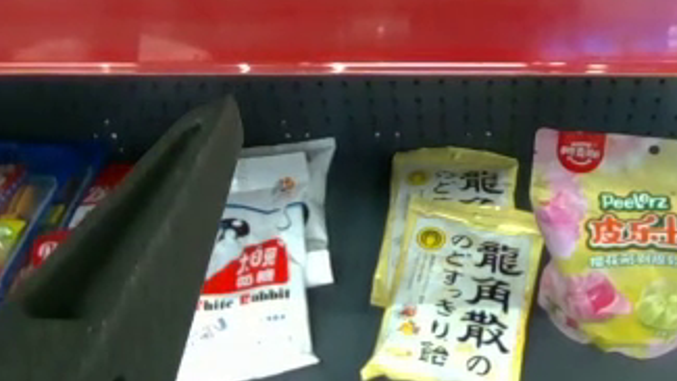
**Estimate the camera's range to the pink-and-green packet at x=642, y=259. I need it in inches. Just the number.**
20.3

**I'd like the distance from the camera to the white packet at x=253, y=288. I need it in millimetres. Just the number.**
639

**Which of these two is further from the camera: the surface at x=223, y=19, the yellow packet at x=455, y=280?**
yellow packet at x=455, y=280

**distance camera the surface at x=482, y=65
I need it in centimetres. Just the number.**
25.5

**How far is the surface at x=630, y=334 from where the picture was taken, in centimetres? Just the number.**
56.4

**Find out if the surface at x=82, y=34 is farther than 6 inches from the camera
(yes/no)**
Yes.

